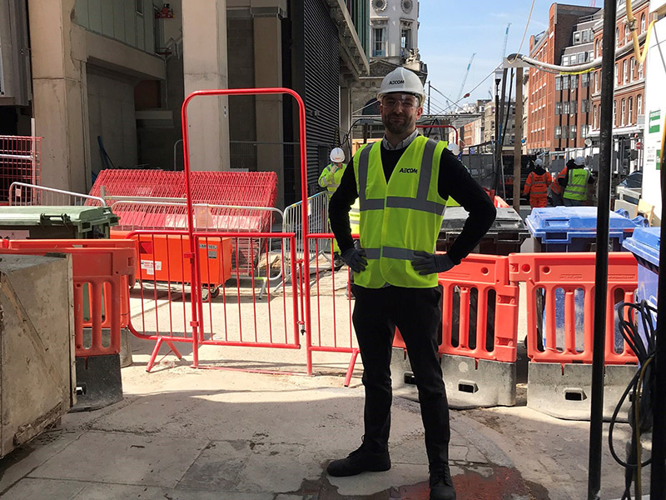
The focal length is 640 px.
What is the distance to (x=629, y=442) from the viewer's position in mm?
3074

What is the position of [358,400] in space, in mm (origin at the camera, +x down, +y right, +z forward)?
(1120, 189, 4770)

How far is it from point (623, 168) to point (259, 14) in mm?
20380

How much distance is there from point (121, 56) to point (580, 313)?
14219 mm

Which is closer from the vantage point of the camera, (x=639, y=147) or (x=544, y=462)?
(x=544, y=462)

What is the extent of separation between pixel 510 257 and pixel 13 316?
3.37 m

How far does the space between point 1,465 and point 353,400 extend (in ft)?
7.64

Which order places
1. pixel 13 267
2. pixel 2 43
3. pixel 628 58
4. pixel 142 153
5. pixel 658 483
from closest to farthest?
pixel 658 483 → pixel 13 267 → pixel 2 43 → pixel 142 153 → pixel 628 58

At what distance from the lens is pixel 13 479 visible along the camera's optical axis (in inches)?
137

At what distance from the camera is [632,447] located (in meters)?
2.71

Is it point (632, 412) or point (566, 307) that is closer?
point (632, 412)

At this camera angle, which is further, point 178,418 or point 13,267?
point 178,418

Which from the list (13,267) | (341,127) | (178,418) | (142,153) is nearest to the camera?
(13,267)

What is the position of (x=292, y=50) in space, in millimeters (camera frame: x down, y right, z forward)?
(-5379, -1089, 17266)

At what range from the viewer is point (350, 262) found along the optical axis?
344 centimetres

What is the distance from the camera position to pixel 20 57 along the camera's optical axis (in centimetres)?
1213

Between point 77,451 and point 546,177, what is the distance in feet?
53.8

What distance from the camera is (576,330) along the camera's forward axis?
496 cm

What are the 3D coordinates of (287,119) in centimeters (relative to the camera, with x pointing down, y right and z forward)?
(-348, -121, 1711)

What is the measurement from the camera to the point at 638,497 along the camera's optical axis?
8.56 ft

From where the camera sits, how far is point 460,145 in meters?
20.6

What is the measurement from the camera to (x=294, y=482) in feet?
11.2

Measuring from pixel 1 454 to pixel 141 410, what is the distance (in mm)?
1203
